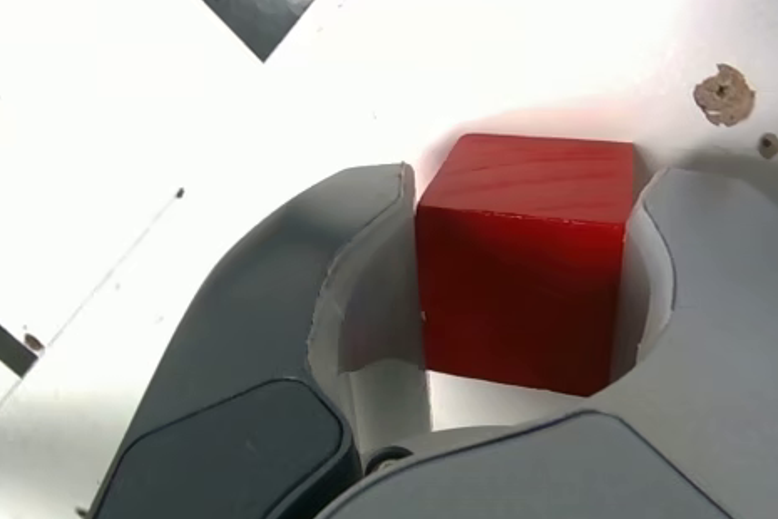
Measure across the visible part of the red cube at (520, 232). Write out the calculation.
Real size ≈ 5.5 cm
Endpoints: (502, 381), (533, 137)
Apparent size = √((533 - 502)² + (381 - 137)²) = 246 px
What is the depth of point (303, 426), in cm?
7.0
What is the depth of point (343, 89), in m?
0.162
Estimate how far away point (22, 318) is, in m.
0.247
